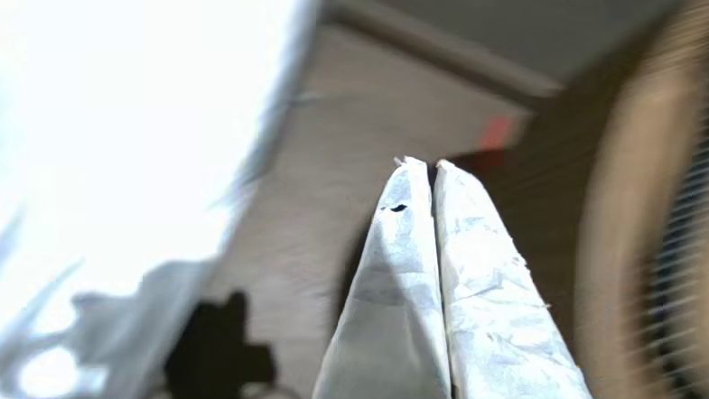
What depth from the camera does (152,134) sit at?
188 mm

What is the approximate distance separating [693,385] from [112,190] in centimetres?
22.3

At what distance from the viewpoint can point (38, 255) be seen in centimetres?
18.4

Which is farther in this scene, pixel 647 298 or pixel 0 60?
pixel 647 298

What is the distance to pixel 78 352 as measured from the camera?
0.202 m

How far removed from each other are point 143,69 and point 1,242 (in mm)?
66

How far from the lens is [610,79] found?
23.4cm

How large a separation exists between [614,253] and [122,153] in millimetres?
171

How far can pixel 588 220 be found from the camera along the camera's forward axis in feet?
0.690

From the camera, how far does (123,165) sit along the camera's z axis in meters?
0.189

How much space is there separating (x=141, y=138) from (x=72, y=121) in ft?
0.065

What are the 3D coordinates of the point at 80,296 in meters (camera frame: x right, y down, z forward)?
(-0.090, 0.032, 0.197)

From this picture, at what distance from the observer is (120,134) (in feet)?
0.603

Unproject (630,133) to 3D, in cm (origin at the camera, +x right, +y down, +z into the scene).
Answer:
(10.1, -2.4, 21.2)

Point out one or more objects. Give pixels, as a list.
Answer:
- looping coiled cord [686,256]

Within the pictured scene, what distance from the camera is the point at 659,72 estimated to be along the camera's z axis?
0.705 ft
